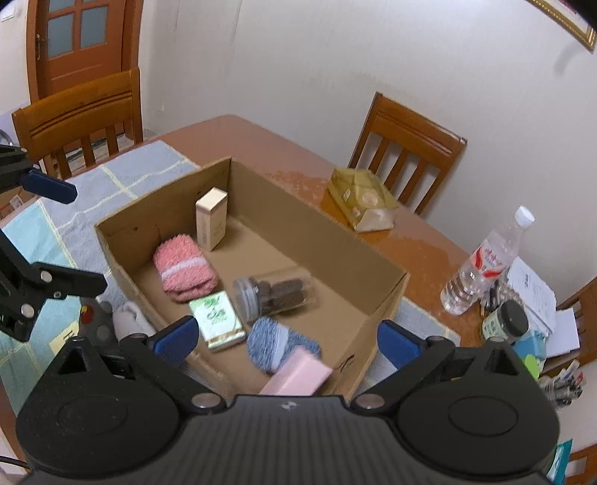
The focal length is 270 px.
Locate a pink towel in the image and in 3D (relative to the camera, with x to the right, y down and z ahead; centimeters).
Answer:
[185,267], at (-12.7, 1.4, 32.3)

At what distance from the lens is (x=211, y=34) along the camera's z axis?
109.6 cm

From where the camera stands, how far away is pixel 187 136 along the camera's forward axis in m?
0.594

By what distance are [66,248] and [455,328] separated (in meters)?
0.648

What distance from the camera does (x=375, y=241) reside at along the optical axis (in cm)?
50.0

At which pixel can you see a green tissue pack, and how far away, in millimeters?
(216,321), 304 millimeters

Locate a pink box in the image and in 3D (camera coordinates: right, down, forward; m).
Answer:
[299,377], at (0.009, 0.113, 0.242)

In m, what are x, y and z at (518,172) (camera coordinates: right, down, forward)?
(0.864, -0.313, 0.744)

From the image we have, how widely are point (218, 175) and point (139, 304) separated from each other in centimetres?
21.9

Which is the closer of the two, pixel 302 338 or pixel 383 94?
pixel 302 338

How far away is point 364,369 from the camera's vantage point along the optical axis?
0.213 meters

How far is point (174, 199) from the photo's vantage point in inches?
12.90

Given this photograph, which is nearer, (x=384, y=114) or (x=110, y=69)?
(x=384, y=114)

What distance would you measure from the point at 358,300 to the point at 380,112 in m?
0.833

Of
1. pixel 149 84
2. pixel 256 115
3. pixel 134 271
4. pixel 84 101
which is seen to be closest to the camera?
pixel 134 271

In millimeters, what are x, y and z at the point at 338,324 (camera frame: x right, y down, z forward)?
(67, 92, 363)

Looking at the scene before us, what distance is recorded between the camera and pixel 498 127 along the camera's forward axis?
0.709 m

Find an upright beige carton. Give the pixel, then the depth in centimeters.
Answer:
[212, 216], 34.5 centimeters

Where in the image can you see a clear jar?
(276,293)

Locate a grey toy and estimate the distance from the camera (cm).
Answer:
[97, 321], 22.3 cm

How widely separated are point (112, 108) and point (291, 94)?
0.801m

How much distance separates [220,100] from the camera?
4.375ft

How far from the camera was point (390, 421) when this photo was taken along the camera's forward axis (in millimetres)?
50
